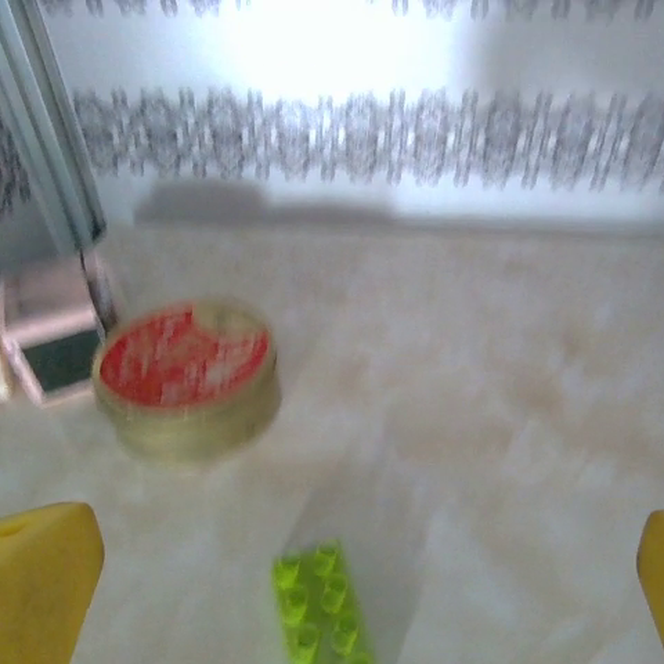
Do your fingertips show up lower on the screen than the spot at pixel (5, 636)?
no

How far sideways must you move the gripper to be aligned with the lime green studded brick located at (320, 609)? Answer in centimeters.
left 1.9 centimeters

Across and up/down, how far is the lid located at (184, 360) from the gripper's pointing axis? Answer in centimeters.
left 9.9 centimeters / down 6.8 centimeters

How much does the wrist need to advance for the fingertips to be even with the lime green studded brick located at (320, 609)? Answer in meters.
roughly 0.078 meters

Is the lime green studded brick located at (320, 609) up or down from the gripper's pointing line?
down

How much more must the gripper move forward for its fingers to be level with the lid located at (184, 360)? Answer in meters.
roughly 0.187 meters

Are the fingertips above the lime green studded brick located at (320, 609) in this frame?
yes

